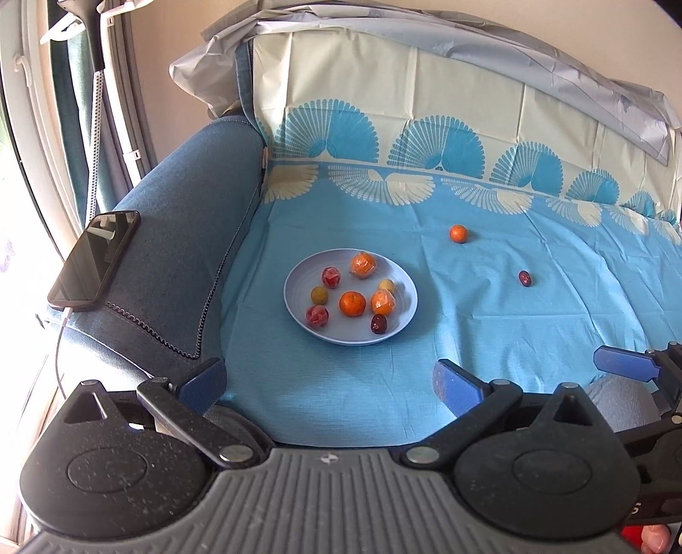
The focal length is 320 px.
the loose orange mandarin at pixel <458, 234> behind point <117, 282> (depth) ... 31 centimeters
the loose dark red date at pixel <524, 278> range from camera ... 52 centimeters
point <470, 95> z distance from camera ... 66 centimeters
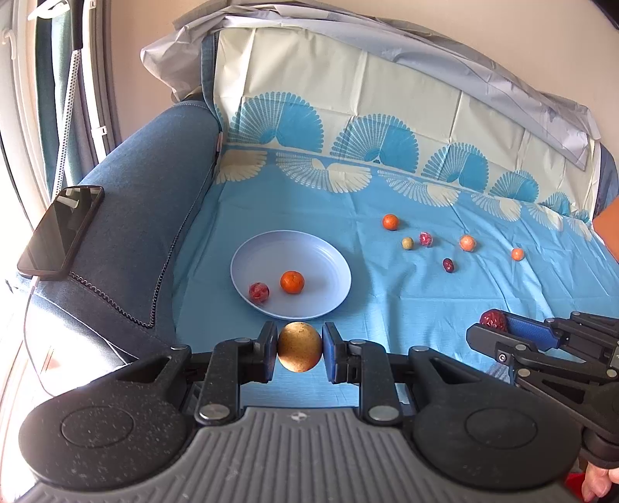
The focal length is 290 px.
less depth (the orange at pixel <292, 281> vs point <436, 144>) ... The orange at pixel <292, 281>
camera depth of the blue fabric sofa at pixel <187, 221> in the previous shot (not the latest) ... 40 centimeters
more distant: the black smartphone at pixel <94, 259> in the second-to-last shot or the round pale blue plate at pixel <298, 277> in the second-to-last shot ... The round pale blue plate
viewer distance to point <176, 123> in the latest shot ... 57 centimeters
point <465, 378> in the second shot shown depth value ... 7 centimeters
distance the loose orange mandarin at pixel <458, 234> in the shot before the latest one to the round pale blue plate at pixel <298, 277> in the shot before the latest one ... 33 centimeters
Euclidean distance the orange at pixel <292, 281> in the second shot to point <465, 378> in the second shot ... 38 centimeters
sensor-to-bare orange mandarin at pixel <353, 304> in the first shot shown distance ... 45 centimeters
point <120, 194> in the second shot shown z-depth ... 35 centimeters
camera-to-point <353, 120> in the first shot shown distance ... 71 centimeters
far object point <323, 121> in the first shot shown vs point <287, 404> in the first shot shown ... Point <323, 121> in the first shot shown
